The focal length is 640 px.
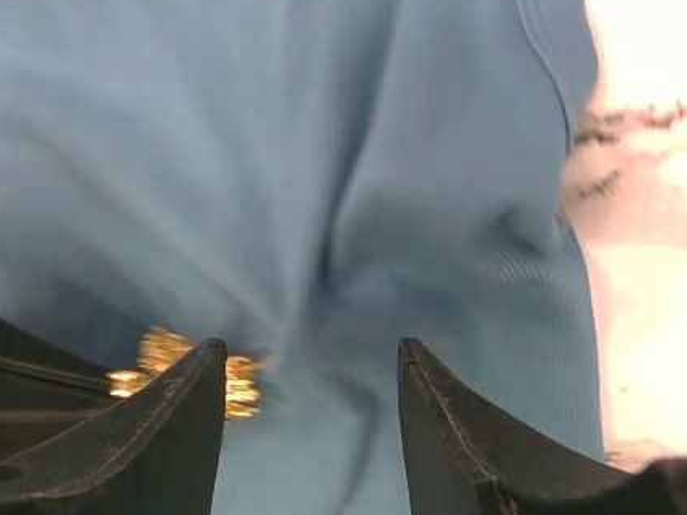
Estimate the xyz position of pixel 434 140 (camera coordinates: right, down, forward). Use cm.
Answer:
(2.5, -3.3, 17.9)

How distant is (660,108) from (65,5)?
190 millimetres

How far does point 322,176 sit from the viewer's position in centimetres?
19.6

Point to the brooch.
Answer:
[241, 389]

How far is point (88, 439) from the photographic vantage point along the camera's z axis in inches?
3.42

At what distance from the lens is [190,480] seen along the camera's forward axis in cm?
11.1

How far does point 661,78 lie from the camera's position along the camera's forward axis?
163 mm

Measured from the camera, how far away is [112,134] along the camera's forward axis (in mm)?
222

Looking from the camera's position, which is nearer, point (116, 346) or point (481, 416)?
point (481, 416)

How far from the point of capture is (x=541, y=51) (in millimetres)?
167

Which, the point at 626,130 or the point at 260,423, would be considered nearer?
the point at 626,130

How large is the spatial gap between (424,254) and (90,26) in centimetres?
13.7

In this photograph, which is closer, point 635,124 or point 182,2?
point 635,124

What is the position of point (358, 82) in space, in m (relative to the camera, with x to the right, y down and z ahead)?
(0.004, -0.050, 0.184)

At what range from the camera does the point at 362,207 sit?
190 millimetres

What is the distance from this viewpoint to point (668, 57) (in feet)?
0.528

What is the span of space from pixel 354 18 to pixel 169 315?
12.6cm

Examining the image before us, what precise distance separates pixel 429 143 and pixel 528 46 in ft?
0.118
